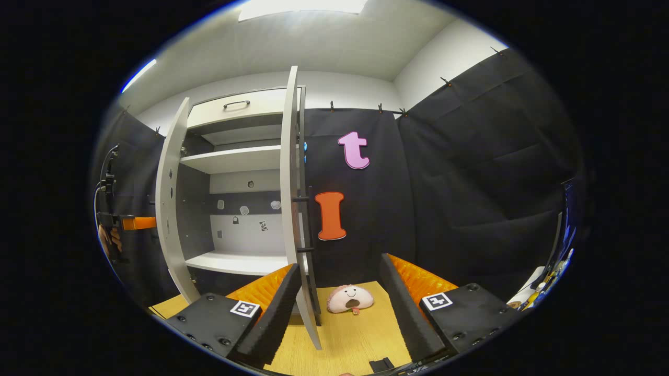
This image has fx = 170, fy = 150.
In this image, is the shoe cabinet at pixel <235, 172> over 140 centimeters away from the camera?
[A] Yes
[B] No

[B] No

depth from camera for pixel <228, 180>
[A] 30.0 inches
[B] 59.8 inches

[A] 30.0 inches

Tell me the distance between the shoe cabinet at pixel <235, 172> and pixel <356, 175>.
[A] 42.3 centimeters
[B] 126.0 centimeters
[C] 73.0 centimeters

[C] 73.0 centimeters

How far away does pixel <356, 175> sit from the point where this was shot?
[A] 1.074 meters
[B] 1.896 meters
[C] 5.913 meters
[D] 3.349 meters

[A] 1.074 meters

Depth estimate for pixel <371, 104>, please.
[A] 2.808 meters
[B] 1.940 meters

[B] 1.940 meters

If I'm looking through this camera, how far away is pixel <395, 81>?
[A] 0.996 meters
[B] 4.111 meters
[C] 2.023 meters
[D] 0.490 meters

[C] 2.023 meters

